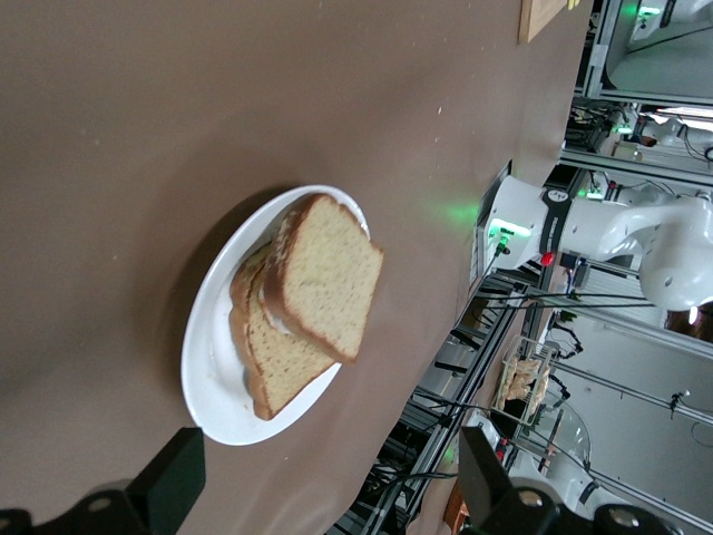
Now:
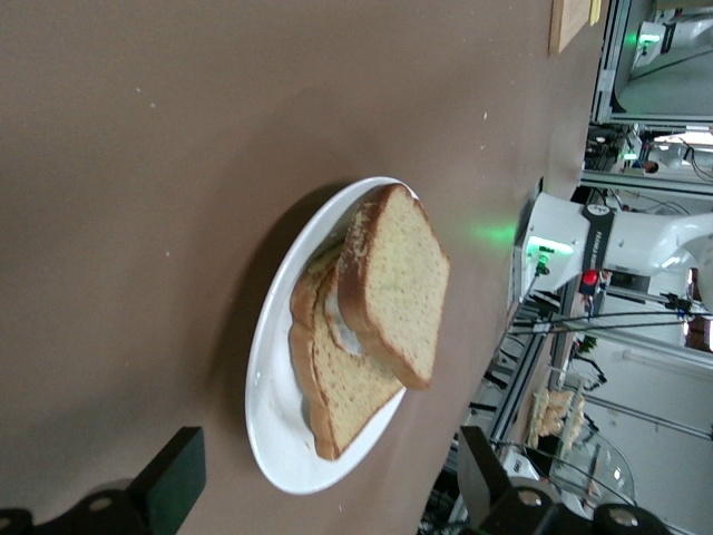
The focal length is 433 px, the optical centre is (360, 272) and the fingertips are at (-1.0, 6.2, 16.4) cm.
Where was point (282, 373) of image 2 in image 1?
[223, 349]
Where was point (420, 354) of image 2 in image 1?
[345, 336]
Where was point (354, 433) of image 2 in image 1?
[289, 398]
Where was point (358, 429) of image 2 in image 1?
[292, 395]
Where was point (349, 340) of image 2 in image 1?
[279, 323]
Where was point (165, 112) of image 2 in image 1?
[108, 145]
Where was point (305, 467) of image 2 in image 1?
[243, 425]
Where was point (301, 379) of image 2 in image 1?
[240, 353]
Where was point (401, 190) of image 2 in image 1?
[325, 199]
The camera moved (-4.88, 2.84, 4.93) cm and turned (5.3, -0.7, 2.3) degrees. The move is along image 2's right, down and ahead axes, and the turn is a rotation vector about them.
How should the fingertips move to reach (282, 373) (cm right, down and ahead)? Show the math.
Match in image 1: (223, 349)
Lens distortion: small
Corrected for the turn = (223, 349) rotated by (-5.3, 0.7, -2.3) degrees = (230, 396)
Disparity in x = 230 - 282 = -52 px
Pixels from centre = 230 - 360 = -130 px
Depth = (focal length · move right - pixels from centre · move ahead) / disparity = (433 · (-4.88) - (-130) · 4.93) / (-52) = (-2113.04 - (-640.9)) / (-52) = -1472.14 / (-52) = 28.3 cm
Right of the camera = (x - centre x) · depth / focal length = (282 - 360) · 28.3 / 433 = -5.1 cm
Down from the camera = (y - centre y) · depth / focal length = (373 - 272) · 28.3 / 433 = 6.6 cm
From the fingertips = (right, down, depth) - fingertips = (-5.1, 6.6, 28.3) - (-1.0, 6.2, 16.4) = (-4.1, 0.4, 11.9) cm
Between the fingers? no
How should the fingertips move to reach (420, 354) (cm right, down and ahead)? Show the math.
Match in image 1: (345, 336)
Lens distortion: small
Corrected for the turn = (345, 336) rotated by (-5.3, 0.7, -2.3) degrees = (354, 378)
Disparity in x = 354 - 420 = -66 px
Pixels from centre = 354 - 360 = -6 px
Depth = (focal length · move right - pixels from centre · move ahead) / disparity = (433 · (-4.88) - (-6) · 4.93) / (-66) = (-2113.04 - (-29.58)) / (-66) = -2083.46 / (-66) = 31.6 cm
Right of the camera = (x - centre x) · depth / focal length = (420 - 360) · 31.6 / 433 = 4.4 cm
Down from the camera = (y - centre y) · depth / focal length = (354 - 272) · 31.6 / 433 = 6.0 cm
From the fingertips = (right, down, depth) - fingertips = (4.4, 6.0, 31.6) - (-1.0, 6.2, 16.4) = (5.4, -0.2, 15.2) cm
Between the fingers? no
